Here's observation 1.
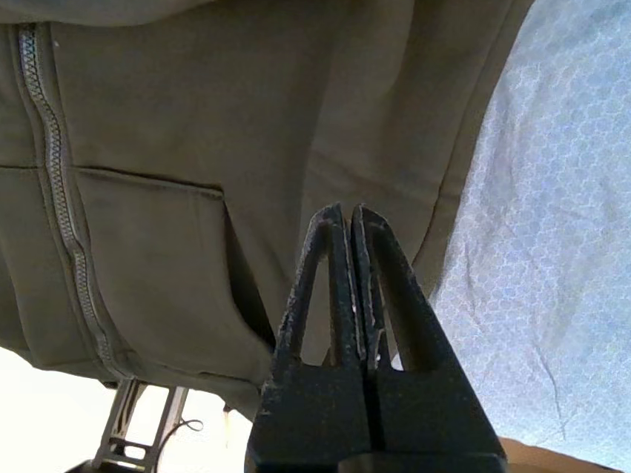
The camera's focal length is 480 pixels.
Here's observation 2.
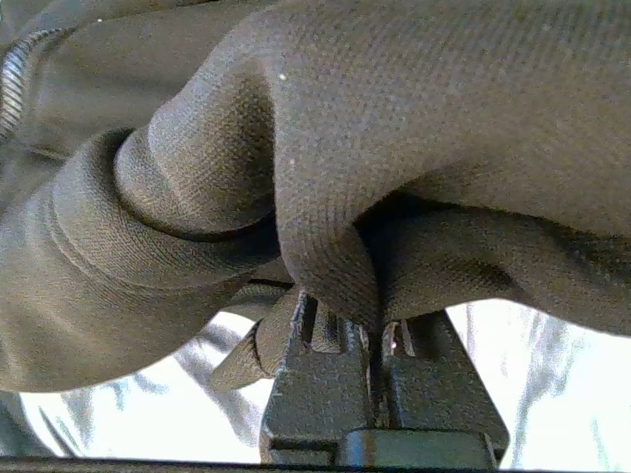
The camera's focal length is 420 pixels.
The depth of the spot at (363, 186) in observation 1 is 8.8 inches.
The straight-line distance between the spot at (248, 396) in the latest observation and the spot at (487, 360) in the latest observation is 7.5 inches.
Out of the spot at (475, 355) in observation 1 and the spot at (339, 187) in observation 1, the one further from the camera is the spot at (475, 355) in observation 1.
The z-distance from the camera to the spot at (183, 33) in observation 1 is 8.4 inches.
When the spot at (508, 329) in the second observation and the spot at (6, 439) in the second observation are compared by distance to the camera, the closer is the spot at (508, 329) in the second observation.
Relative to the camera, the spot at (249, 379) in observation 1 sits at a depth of 12.0 inches.
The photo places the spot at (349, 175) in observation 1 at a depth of 8.8 inches.
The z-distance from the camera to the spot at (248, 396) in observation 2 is 13.6 inches.
